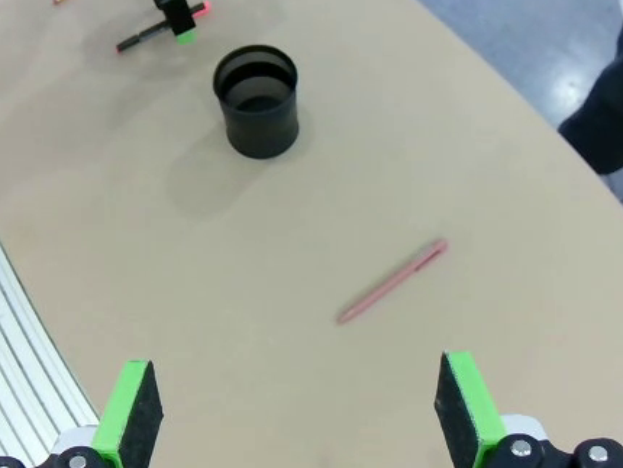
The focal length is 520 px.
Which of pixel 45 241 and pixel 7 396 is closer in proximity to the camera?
pixel 45 241

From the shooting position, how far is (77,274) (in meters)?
0.533

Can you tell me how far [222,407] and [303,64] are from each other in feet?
1.318

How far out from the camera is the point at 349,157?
57.6cm

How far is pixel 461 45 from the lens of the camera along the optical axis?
24.69 inches

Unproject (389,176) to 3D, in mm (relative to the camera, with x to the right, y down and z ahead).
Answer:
(85, -63, 570)

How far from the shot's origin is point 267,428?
1.603 feet

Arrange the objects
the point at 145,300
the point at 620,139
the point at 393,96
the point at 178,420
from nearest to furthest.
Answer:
the point at 178,420 → the point at 145,300 → the point at 393,96 → the point at 620,139

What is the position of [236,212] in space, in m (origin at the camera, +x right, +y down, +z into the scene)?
(-0.079, -0.023, 0.556)

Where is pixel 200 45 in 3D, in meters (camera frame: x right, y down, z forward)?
(-0.138, -0.236, 0.624)

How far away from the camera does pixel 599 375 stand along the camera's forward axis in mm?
501

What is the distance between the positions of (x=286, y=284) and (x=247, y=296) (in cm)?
4.1

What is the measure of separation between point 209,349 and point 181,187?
0.588 ft

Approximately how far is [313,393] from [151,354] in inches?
6.60

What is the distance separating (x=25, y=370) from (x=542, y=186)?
697 mm

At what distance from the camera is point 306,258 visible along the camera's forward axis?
0.541 m

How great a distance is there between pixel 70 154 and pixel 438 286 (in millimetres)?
444

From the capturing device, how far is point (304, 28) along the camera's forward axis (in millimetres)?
632

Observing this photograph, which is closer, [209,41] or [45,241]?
[45,241]

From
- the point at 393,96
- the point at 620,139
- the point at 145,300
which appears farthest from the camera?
the point at 620,139

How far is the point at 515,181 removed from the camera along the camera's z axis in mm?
569

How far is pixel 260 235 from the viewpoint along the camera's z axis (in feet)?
1.798

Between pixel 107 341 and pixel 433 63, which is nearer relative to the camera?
pixel 107 341
